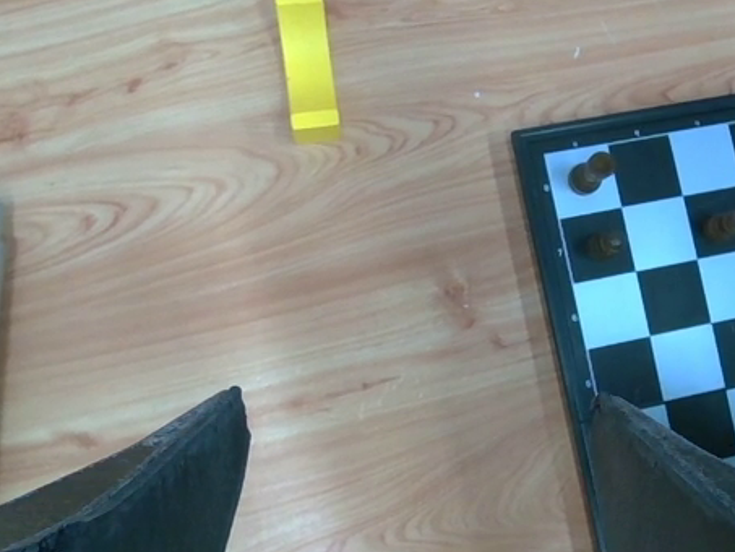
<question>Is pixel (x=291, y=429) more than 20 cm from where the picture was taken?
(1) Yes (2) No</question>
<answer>(1) Yes</answer>
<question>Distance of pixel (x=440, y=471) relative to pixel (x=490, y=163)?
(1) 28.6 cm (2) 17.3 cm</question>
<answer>(2) 17.3 cm</answer>
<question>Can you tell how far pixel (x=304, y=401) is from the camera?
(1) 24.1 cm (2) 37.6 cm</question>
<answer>(2) 37.6 cm</answer>
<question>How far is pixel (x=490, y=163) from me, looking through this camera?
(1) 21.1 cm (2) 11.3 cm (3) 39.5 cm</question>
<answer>(3) 39.5 cm</answer>
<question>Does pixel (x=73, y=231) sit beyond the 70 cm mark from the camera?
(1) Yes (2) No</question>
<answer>(2) No</answer>
